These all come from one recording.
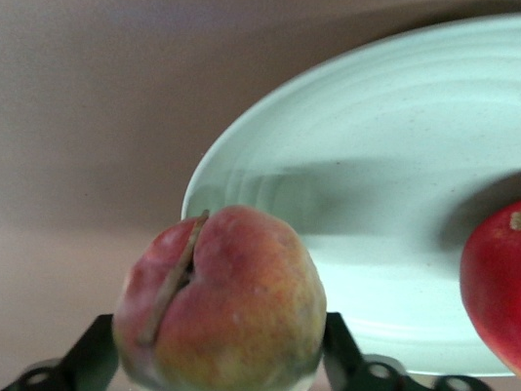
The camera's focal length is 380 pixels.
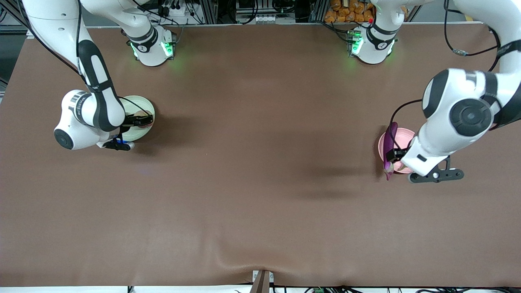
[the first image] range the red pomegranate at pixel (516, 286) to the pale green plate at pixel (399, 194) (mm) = 53
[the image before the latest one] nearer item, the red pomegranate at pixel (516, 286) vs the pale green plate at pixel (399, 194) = red pomegranate
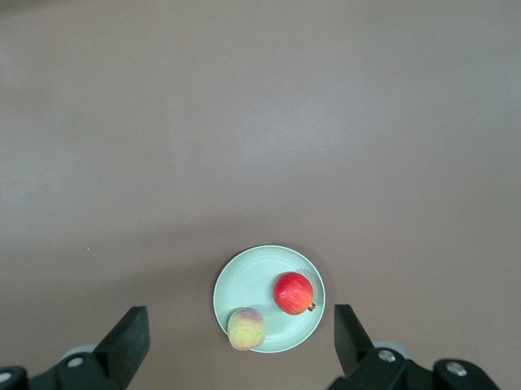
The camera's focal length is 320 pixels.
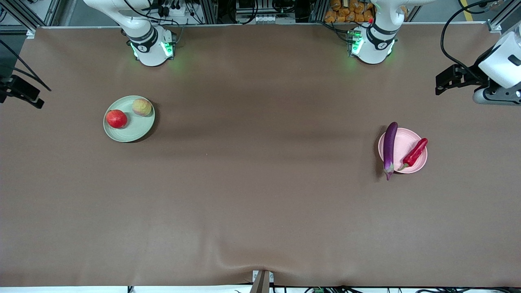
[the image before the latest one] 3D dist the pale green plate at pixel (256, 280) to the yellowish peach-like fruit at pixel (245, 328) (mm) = 97
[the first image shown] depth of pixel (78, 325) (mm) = 371
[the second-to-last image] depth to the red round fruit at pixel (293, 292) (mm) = 588
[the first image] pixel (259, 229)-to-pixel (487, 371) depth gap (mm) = 102
